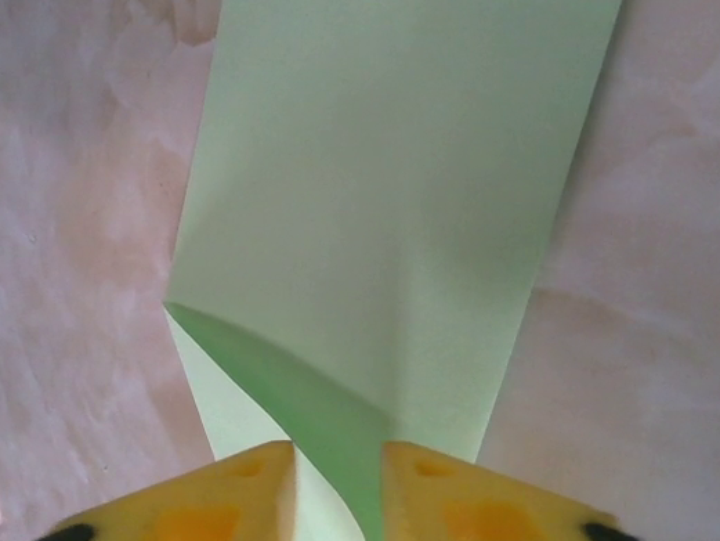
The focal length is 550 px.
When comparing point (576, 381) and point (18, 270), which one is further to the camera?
point (18, 270)

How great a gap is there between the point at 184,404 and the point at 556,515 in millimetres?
116

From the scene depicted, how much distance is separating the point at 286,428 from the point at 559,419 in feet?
0.205

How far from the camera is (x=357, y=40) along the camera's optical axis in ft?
0.377

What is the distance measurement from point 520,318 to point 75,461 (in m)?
0.176

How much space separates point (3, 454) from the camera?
233mm

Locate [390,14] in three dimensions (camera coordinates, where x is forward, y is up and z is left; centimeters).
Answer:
(11.0, 5.2, -0.6)

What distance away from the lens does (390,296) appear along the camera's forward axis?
0.113 m

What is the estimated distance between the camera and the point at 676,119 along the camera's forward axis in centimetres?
8.3

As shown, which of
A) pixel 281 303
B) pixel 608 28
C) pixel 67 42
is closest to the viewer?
pixel 608 28

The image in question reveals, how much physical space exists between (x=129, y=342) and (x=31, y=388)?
0.078 meters

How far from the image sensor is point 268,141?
0.131 meters

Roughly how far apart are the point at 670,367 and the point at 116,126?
0.163m

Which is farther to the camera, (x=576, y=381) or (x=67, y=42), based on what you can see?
(x=67, y=42)

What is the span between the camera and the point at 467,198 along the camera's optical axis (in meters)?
0.103

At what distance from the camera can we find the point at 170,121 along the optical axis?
0.153 m

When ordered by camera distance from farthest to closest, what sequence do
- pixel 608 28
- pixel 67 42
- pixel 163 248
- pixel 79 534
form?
pixel 67 42
pixel 163 248
pixel 608 28
pixel 79 534

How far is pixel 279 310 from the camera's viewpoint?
132mm

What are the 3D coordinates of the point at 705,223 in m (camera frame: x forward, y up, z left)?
(0.081, 0.007, -0.051)

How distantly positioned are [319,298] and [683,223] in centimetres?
7.2

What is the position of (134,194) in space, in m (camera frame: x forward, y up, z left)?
(0.165, 0.024, 0.070)

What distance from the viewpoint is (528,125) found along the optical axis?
95mm

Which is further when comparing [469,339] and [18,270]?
[18,270]
